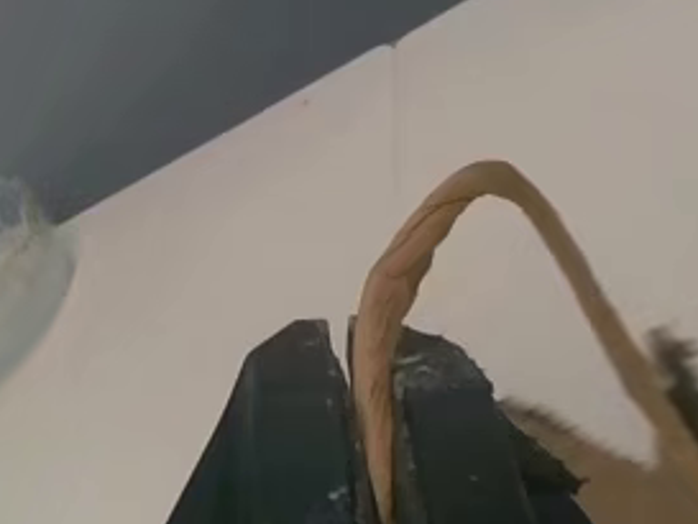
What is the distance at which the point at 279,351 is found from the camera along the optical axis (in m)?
0.08

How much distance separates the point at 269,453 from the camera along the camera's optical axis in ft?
0.23

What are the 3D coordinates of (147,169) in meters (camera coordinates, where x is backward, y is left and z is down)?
(-0.853, 0.173, -0.079)

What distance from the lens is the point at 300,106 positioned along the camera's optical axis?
659 mm

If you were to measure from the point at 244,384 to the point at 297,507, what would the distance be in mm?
15

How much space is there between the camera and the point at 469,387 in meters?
0.08

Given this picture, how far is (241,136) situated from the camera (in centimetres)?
68.4

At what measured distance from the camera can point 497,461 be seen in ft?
0.23

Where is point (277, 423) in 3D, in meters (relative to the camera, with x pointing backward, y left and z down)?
(-0.073, 0.005, 0.012)

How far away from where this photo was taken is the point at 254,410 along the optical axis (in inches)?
2.95

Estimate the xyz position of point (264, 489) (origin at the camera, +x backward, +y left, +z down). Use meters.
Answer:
(-0.067, 0.006, 0.015)

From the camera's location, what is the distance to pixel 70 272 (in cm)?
68.5

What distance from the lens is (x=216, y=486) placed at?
70 millimetres
